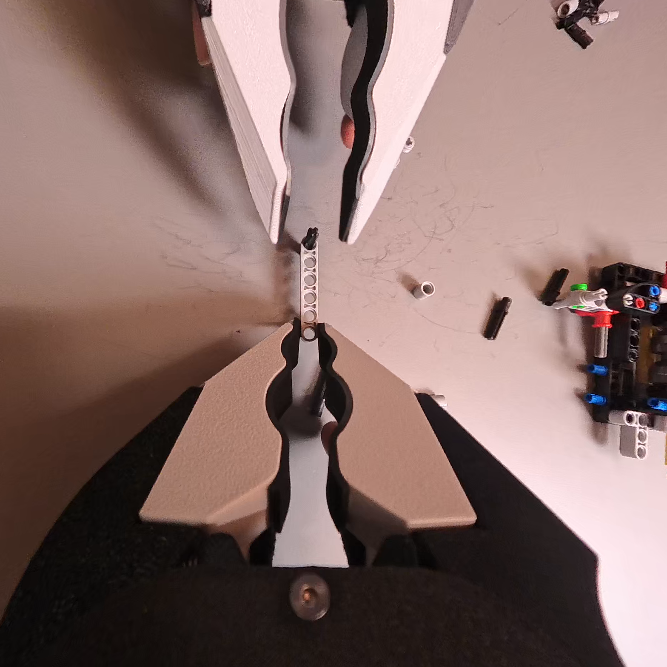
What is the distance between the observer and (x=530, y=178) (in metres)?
0.209

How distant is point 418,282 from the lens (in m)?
0.180

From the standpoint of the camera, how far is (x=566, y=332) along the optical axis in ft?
0.651

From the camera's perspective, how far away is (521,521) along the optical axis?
0.063m

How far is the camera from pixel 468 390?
0.177m

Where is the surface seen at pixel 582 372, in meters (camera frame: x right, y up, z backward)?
(0.136, -0.023, -0.197)

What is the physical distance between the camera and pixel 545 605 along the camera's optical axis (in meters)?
0.051

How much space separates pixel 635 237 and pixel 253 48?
9.40 inches

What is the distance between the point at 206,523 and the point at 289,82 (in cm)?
11.9

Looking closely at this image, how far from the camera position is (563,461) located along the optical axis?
184 millimetres

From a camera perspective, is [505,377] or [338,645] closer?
[338,645]

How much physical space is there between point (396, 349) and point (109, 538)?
0.137 meters

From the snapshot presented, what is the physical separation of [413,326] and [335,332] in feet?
0.207

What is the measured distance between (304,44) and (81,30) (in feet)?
0.334

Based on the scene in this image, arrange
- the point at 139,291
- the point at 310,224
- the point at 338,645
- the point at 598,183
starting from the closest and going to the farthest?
the point at 338,645 < the point at 139,291 < the point at 310,224 < the point at 598,183

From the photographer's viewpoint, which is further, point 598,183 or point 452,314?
point 598,183

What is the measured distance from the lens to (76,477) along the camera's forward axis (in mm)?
125

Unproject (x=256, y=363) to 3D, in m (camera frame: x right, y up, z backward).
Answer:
(-0.024, -0.010, -0.104)

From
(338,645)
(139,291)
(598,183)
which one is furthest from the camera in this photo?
(598,183)

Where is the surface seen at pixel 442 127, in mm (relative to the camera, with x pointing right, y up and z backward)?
(58, 110, -199)

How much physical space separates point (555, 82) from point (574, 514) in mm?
248

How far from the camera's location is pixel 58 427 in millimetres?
126

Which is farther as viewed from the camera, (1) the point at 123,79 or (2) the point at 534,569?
(1) the point at 123,79
